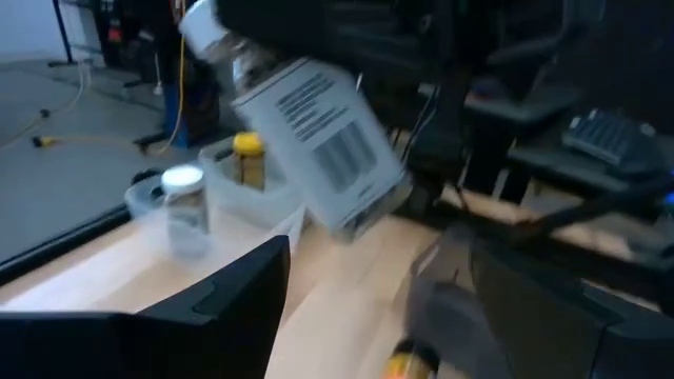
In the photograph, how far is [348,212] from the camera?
139 mm

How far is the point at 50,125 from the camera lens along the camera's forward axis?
313.2cm

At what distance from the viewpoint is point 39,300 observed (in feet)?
1.20

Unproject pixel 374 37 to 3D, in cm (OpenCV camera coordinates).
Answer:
(1.2, -5.6, 12.2)

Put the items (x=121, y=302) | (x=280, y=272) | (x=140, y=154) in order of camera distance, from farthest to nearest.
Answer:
(x=140, y=154)
(x=121, y=302)
(x=280, y=272)

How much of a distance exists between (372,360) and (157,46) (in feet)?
8.66

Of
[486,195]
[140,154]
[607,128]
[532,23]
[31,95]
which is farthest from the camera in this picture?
[31,95]

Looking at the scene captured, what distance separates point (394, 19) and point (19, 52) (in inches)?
239.17

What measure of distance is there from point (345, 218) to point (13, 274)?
45.7cm

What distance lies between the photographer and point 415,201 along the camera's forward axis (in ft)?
1.93

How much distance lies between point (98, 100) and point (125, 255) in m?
4.43

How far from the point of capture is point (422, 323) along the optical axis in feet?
1.18

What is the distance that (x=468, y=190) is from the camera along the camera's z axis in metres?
0.93

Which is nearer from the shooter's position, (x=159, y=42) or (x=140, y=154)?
(x=159, y=42)

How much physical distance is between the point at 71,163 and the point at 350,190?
3224 millimetres

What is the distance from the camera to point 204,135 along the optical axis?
10.739 ft

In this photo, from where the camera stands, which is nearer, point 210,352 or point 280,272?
point 210,352

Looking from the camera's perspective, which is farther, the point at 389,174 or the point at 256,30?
the point at 389,174

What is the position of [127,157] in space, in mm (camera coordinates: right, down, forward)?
(-1763, -296, 2811)

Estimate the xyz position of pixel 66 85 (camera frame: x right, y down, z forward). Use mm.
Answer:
(-3405, -1336, 4201)

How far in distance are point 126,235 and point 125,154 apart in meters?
2.83

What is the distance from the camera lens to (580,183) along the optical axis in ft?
2.50

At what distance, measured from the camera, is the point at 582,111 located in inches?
46.24
